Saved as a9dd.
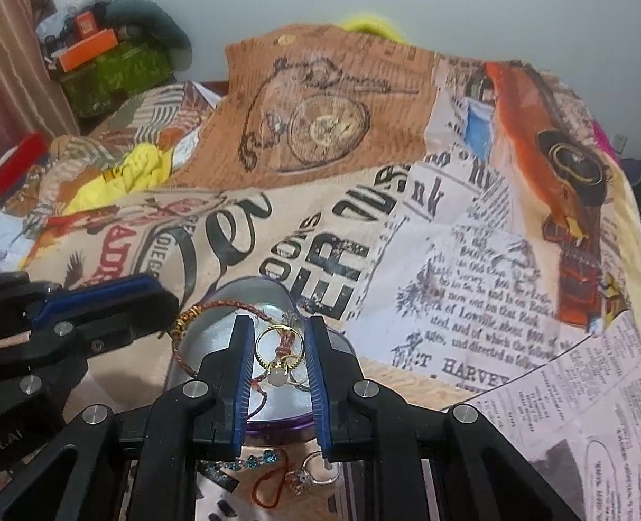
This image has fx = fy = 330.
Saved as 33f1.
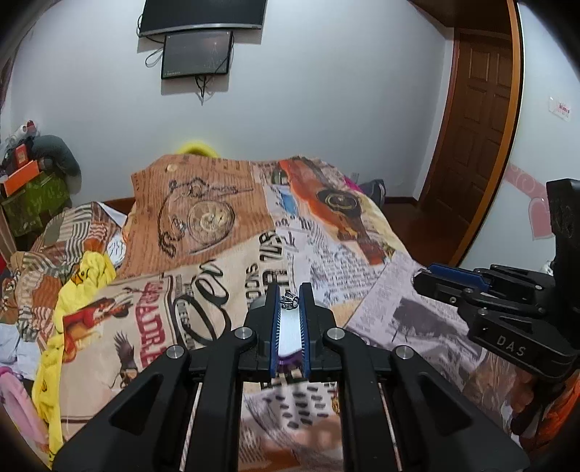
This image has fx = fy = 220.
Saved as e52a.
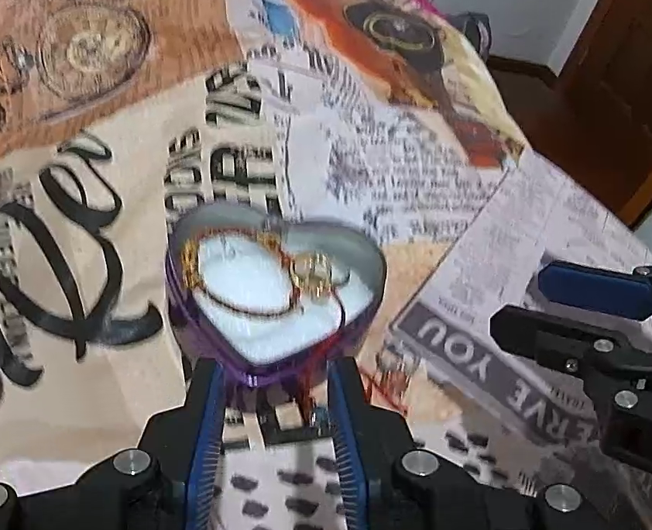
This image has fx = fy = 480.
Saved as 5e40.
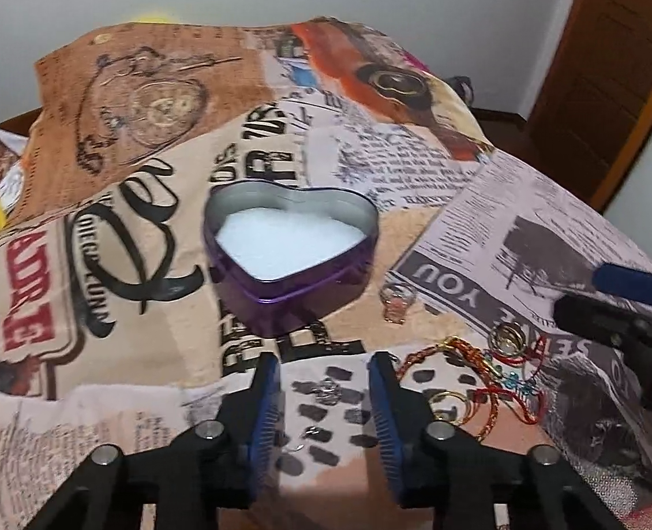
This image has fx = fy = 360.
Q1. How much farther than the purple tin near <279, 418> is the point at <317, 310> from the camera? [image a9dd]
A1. 8.6 cm.

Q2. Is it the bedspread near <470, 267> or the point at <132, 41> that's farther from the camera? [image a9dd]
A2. The point at <132, 41>.

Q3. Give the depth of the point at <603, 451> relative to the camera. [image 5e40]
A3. 10.7 cm.

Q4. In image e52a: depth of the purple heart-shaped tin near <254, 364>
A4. 16.6 cm.

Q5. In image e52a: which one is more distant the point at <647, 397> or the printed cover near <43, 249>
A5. The printed cover near <43, 249>.

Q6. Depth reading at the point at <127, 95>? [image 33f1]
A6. 86.4 cm.

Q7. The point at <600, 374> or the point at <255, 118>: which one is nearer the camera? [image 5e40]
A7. The point at <600, 374>.

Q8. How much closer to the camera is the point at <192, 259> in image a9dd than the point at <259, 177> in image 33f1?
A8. 51.2 cm.

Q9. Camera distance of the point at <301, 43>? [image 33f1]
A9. 101.8 cm.

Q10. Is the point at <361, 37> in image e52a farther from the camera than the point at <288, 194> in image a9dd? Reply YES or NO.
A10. YES.

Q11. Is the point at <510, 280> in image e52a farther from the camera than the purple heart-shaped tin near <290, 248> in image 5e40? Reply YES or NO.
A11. YES.

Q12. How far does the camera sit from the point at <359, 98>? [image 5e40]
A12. 56.4 cm.

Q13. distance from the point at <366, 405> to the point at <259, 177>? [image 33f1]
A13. 78.0 cm.

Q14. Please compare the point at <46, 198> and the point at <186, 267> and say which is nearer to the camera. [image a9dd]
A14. The point at <186, 267>.

